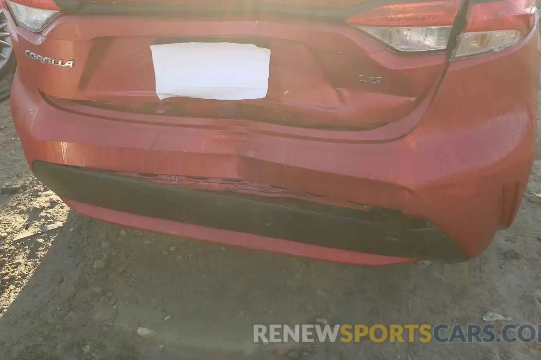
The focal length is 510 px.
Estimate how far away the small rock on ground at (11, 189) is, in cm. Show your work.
Endpoints: (0, 190), (19, 189)
True size ≈ 10.5 cm
Size in the image = √((19 − 0)² + (190 − 189)²) = 19 px
Depth = focal length × true size ÷ size in the image = 510 × 10.5 ÷ 19 = 281.8 cm
